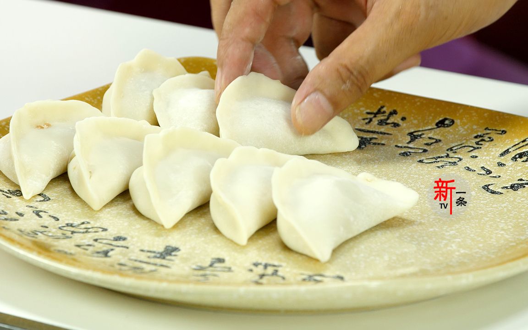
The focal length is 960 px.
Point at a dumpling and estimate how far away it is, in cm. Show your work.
Location: (332, 205)
Edge pixels: (277, 209), (417, 200)
Size in the image = sqrt((417 - 277)**2 + (209 - 200)**2) = 140 px
Real size ~ 6.8 cm
Distance = focal length * real size / size in the image = 960 * 6.8 / 140 = 46.6 cm
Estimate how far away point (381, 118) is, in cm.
60.9
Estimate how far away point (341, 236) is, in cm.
45.5
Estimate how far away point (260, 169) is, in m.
0.491
